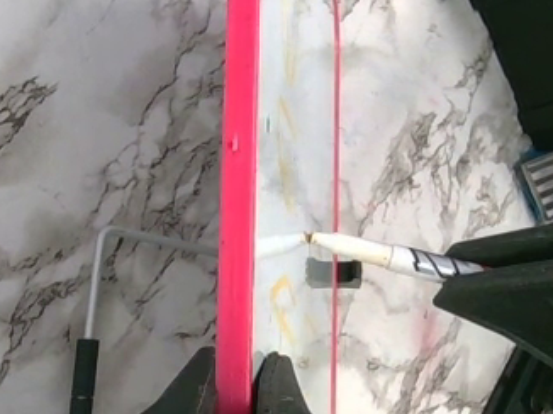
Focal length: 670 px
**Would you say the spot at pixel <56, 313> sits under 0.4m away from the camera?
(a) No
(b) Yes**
b

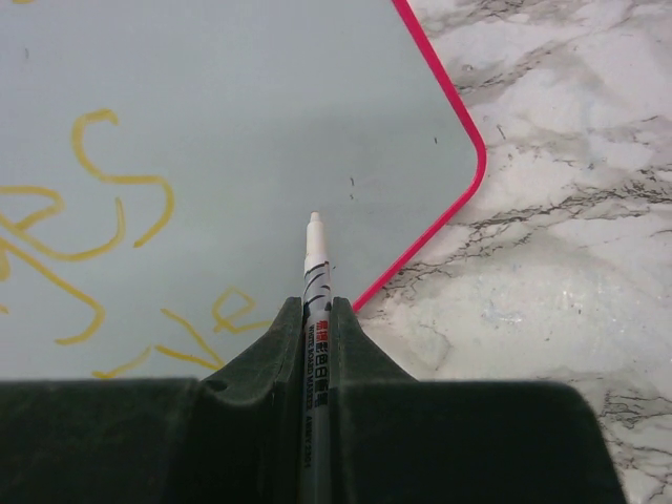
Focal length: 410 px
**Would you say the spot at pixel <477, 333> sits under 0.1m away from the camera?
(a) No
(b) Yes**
a

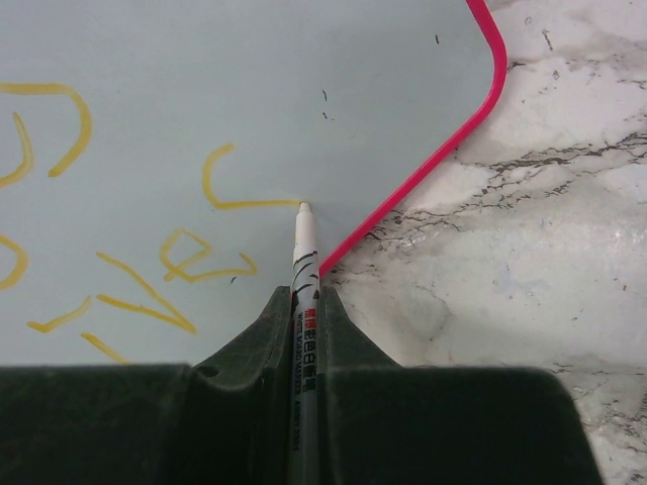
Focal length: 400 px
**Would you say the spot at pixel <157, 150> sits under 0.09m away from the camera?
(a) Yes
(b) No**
b

